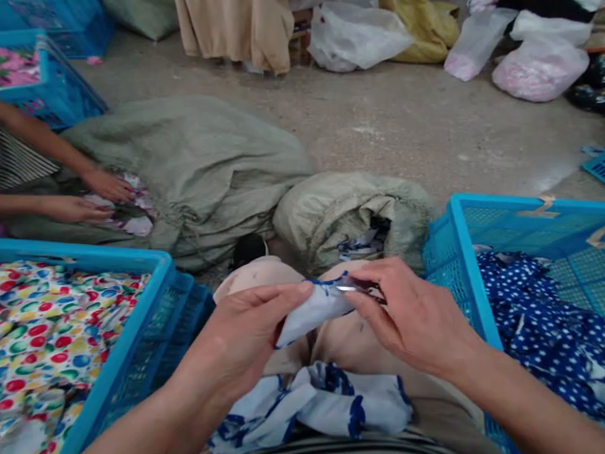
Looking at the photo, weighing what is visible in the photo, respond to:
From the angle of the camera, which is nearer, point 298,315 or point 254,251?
point 298,315

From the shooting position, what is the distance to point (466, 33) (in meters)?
1.517

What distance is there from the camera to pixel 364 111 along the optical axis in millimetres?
1427

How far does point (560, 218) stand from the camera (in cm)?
68.4

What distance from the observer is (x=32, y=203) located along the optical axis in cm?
68.8

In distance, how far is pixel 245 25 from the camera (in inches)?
49.55

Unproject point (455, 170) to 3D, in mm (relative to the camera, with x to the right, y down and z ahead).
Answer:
(666, -325, 1203)

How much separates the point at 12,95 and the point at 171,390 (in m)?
1.073

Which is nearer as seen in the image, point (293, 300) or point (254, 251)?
point (293, 300)

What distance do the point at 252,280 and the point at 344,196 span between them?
44.0 cm

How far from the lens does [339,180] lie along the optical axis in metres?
0.822

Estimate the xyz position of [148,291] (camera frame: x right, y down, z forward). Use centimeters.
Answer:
(-24.2, 13.4, 50.7)

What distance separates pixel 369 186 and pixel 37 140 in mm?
866

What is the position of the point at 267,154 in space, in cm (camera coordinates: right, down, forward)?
(-10.9, -31.3, 96.2)

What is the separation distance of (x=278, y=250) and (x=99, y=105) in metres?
1.006

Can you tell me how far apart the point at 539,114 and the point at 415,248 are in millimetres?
1585

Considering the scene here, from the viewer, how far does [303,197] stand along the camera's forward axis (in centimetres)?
79.9

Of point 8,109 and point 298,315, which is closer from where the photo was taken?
point 298,315

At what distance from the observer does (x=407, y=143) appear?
1314 millimetres

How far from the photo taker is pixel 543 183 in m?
1.210

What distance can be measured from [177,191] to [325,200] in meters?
0.420
